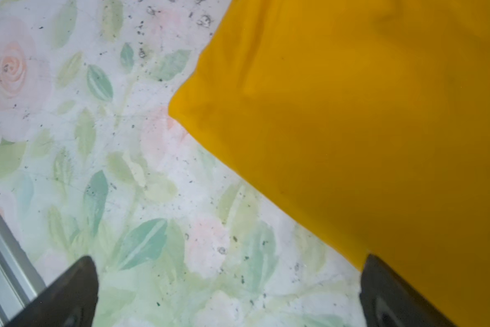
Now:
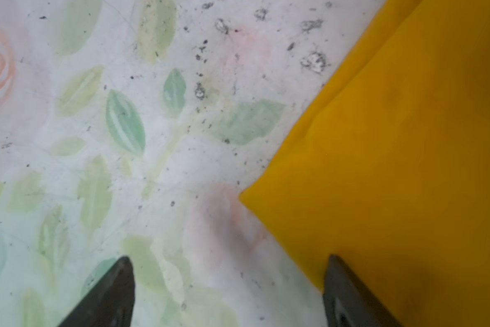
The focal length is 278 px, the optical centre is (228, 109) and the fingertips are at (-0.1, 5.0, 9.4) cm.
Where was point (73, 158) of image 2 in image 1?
[69, 113]
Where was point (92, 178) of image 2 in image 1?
[82, 123]
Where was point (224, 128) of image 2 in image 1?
[158, 72]
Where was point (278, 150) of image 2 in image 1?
[187, 78]
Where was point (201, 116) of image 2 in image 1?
[144, 68]
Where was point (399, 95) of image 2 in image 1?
[240, 38]
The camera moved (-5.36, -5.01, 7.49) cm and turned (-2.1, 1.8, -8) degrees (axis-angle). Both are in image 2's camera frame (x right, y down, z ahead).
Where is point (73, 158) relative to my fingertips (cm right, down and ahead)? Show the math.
Same point in image 1: (69, 113)
Lens distortion: small
Corrected for the turn = (69, 113) rotated by (2.1, -1.8, 8) degrees = (59, 80)
Disparity in y = 80 - 158 = -78 px
Pixels from centre = 80 - 109 = -29 px
Depth = (focal length * move down - pixels from centre * move ahead) / disparity = (278 * (-5.01) - (-29) * 7.49) / (-78) = (-1392.78 - (-217.21)) / (-78) = -1175.57 / (-78) = 15.1 cm
Right of the camera ≈ -8.5 cm
Down from the camera ≈ 2.4 cm
Offset = (right, down, depth) - fingertips = (-8.5, 2.4, 15.1) - (-0.1, 5.0, 9.4) = (-8.4, -2.6, 5.7) cm
Between the fingers? no
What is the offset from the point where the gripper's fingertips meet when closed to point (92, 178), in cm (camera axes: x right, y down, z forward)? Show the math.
Same point in image 1: (82, 123)
Lens distortion: small
Corrected for the turn = (82, 123) rotated by (2.1, -1.8, 8) degrees = (71, 92)
Disparity in y = 92 - 178 = -86 px
Pixels from centre = 92 - 109 = -17 px
Depth = (focal length * move down - pixels from centre * move ahead) / disparity = (278 * (-5.01) - (-17) * 7.49) / (-86) = (-1392.78 - (-127.33)) / (-86) = -1265.45 / (-86) = 14.7 cm
Right of the camera ≈ -7.2 cm
Down from the camera ≈ 3.4 cm
Offset = (right, down, depth) - fingertips = (-7.2, 3.4, 14.7) - (-0.1, 5.0, 9.4) = (-7.1, -1.6, 5.3) cm
Between the fingers? no
